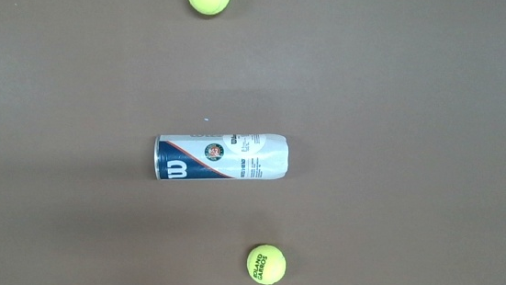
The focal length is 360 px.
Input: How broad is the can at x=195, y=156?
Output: 7 centimetres
